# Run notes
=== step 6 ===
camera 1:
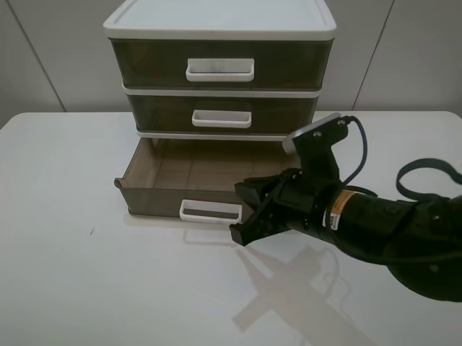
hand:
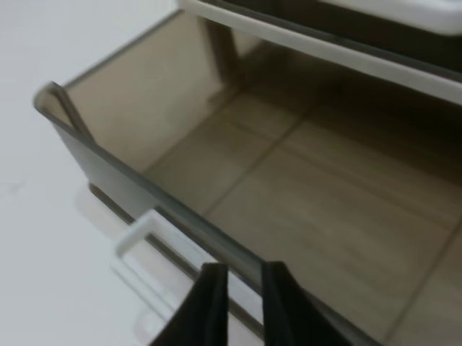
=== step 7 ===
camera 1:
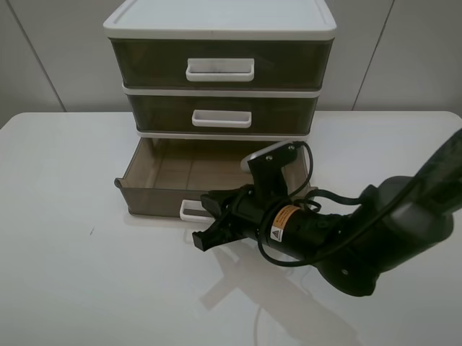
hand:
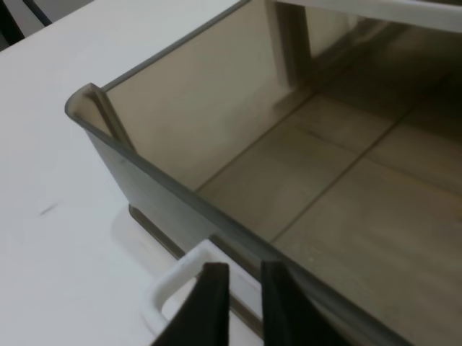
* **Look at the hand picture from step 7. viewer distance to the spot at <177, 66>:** 0.26 m
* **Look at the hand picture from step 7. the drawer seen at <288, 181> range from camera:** 0.28 m
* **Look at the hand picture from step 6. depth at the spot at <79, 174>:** 0.33 m
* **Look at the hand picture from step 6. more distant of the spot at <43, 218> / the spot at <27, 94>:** the spot at <27, 94>
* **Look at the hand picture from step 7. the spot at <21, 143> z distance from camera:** 0.34 m
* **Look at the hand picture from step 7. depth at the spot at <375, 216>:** 0.25 m
